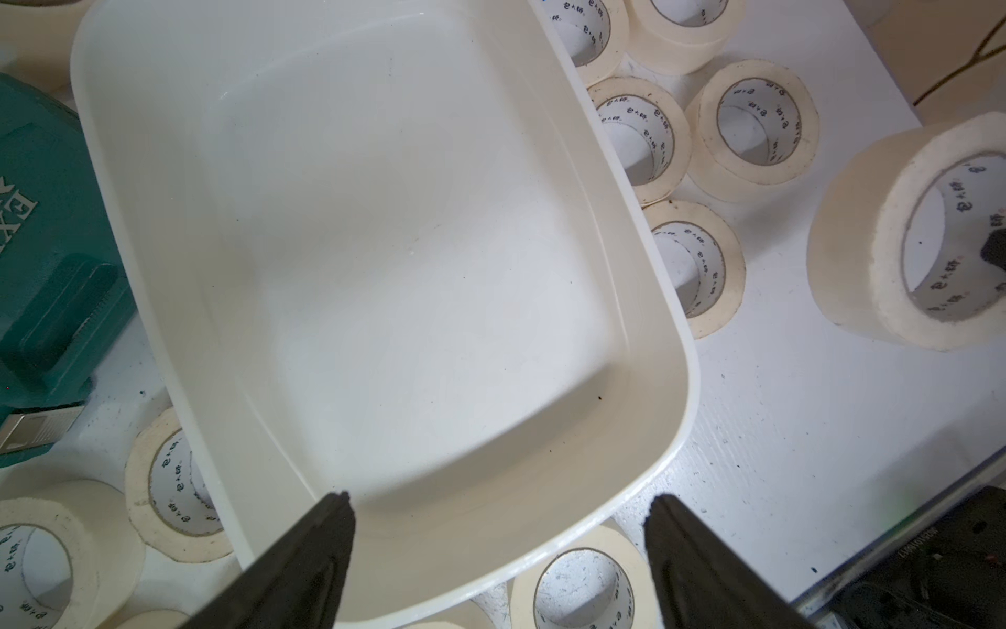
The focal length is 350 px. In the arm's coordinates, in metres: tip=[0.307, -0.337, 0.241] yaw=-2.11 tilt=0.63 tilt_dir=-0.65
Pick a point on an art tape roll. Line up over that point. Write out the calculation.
Art tape roll: pixel (861, 302)
Going straight down, the gripper lands at: (482, 414)
Error right in the picture ≈ 0.218 m
Error up in the picture ≈ 0.071 m
Picture right, in the arm's axes = (cos(yaw), sin(yaw)) = (cos(-2.11), sin(-2.11)) = (-0.513, -0.858)
Picture up, in the arm's axes = (-sin(yaw), cos(yaw)) = (0.858, -0.513)
Move = error right × picture right + error up × picture up = 0.218 × (-0.513, -0.858) + 0.071 × (0.858, -0.513) = (-0.051, -0.223) m
New position = tip + move = (0.307, -0.337) + (-0.051, -0.223) = (0.256, -0.560) m
Distance to move = √((-0.051)² + (-0.223)²) = 0.229 m
Lined up before the move (within 0.02 m)? 0.229 ≥ 0.02, so no
